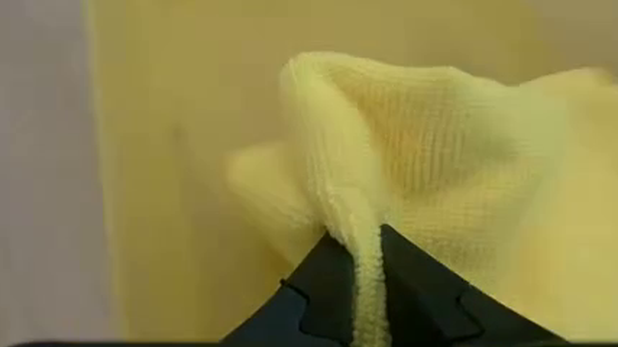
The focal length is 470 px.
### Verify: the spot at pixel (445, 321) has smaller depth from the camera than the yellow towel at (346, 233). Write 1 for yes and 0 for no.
1

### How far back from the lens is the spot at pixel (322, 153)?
10.7 cm

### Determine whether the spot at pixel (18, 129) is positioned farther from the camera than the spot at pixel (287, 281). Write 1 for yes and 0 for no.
1

